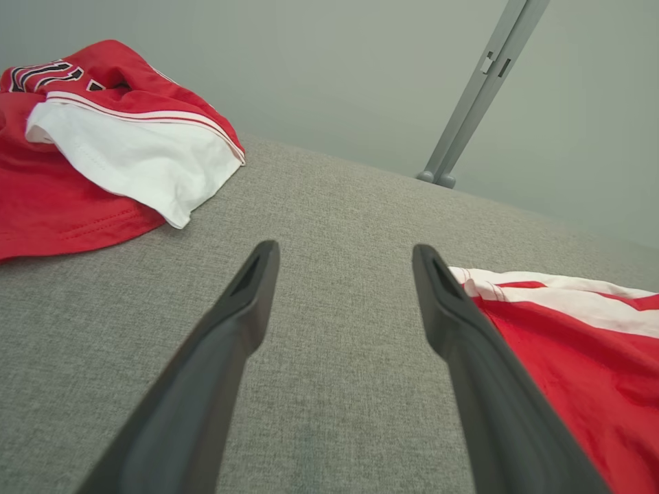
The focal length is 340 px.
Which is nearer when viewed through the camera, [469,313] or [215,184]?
[469,313]

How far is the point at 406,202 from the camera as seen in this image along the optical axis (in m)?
0.328

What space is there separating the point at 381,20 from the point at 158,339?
1.748 feet

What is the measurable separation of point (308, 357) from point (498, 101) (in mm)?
612

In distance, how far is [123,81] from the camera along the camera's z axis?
254mm

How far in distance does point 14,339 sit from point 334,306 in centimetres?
15.5

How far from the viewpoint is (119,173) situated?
20.5 cm

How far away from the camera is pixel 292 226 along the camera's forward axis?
0.811 feet

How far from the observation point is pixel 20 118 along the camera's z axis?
19.2 centimetres

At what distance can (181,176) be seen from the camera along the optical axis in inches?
8.91

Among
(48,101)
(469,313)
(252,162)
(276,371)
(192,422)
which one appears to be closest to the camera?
(192,422)

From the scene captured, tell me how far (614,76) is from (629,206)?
0.319 meters

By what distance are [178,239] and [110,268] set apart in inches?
1.60

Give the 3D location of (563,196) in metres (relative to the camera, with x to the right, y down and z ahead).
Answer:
(0.512, -0.110, 0.711)

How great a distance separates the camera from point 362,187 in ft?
1.070

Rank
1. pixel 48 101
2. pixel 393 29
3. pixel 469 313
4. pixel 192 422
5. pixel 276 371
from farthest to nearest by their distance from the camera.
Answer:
pixel 393 29 > pixel 48 101 > pixel 276 371 > pixel 469 313 > pixel 192 422

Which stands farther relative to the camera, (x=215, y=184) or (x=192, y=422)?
(x=215, y=184)

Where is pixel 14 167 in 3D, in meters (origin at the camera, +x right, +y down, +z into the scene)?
(-0.188, -0.047, 0.193)

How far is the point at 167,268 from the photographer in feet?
0.632

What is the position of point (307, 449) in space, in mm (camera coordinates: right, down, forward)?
(-10, 89, 148)

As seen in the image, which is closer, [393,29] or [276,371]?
[276,371]

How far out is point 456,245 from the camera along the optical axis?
289 mm

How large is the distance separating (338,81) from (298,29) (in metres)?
0.099
